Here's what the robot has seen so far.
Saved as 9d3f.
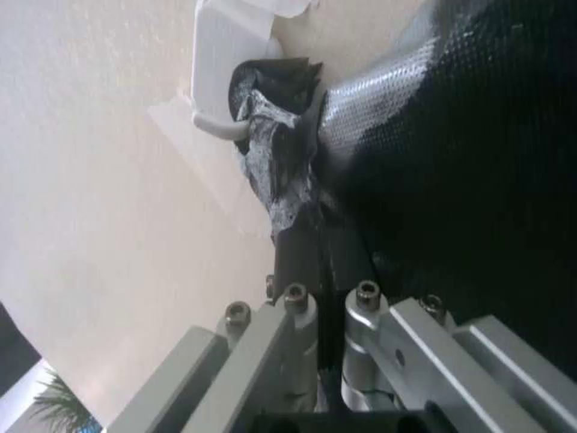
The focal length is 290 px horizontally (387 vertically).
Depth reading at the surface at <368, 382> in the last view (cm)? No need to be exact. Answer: 10 centimetres.
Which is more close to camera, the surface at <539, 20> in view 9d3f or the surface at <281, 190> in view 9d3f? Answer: The surface at <539, 20> in view 9d3f.
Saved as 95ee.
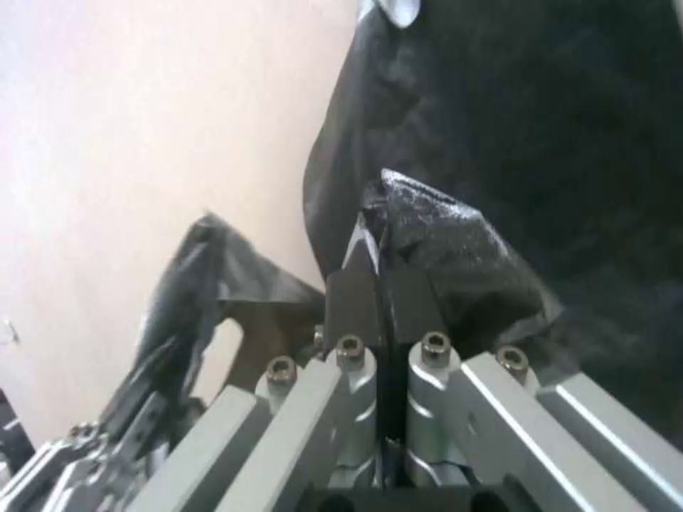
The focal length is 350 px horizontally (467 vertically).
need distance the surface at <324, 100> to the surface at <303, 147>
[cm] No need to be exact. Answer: 4 centimetres.
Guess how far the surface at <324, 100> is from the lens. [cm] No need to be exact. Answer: 33 centimetres.
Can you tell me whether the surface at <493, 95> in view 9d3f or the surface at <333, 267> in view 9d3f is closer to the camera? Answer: The surface at <493, 95> in view 9d3f.
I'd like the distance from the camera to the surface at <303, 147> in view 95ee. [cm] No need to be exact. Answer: 35 centimetres.
